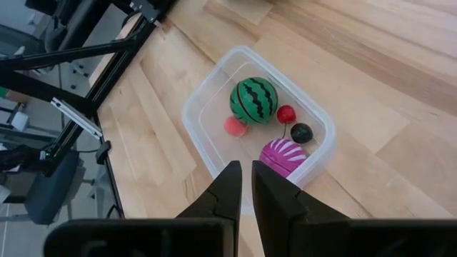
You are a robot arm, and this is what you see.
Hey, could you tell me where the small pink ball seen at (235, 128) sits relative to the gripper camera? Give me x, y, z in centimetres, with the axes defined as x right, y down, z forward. (1.1, -0.3, 32.2)
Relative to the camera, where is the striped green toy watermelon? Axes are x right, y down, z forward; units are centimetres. (3.1, -4.2, 27.6)
